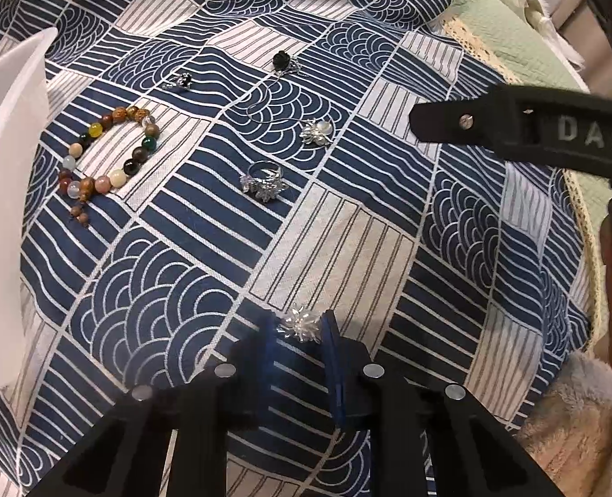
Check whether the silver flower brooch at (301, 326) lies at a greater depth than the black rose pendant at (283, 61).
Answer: no
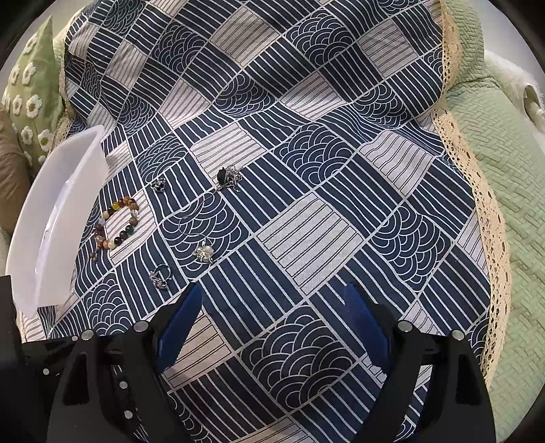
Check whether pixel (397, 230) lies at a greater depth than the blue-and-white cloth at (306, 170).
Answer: no
